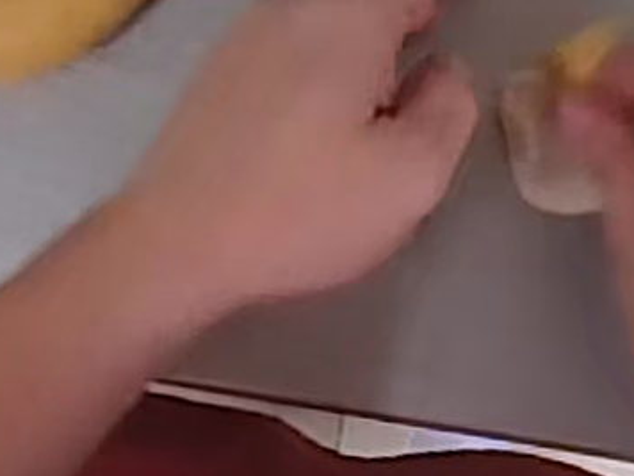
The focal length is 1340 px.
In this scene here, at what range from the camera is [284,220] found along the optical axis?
36.6cm

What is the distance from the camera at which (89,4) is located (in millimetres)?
471

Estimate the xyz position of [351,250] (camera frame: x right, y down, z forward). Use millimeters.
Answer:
(9, 3, 374)

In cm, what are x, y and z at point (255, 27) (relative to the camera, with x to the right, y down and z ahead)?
(-1.8, -6.0, 38.5)

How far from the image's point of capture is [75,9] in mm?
471

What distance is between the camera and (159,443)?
0.62 m

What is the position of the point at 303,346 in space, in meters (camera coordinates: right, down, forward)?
(-0.006, 0.041, 0.508)

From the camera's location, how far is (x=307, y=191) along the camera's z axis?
36.7cm

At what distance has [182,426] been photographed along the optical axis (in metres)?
0.67

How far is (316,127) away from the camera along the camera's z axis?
36.5 centimetres

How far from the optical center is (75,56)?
1.564 feet

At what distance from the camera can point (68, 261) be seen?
0.36m
